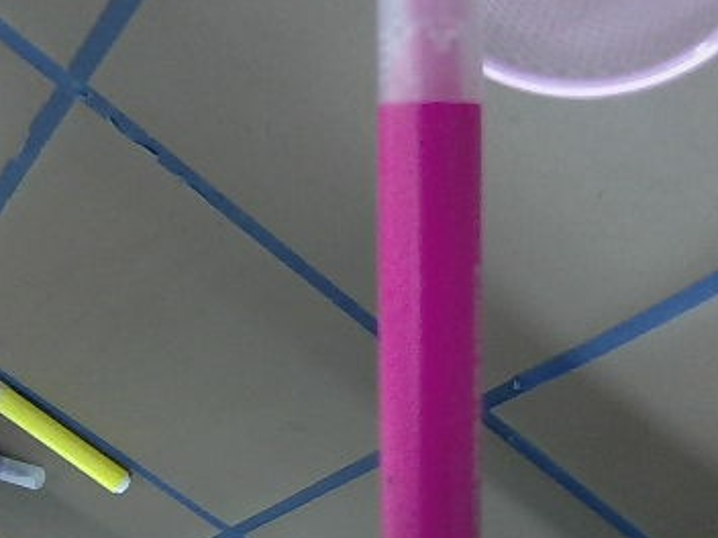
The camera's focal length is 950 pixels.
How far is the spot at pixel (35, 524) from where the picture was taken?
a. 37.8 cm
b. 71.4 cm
b. 71.4 cm
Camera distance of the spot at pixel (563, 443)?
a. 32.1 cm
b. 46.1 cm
b. 46.1 cm
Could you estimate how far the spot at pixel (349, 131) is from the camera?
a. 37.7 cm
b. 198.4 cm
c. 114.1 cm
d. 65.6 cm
a. 37.7 cm
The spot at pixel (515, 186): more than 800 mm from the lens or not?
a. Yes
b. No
b. No
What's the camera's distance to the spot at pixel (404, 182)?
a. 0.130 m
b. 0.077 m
a. 0.130 m
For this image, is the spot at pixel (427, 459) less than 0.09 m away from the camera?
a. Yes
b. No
b. No
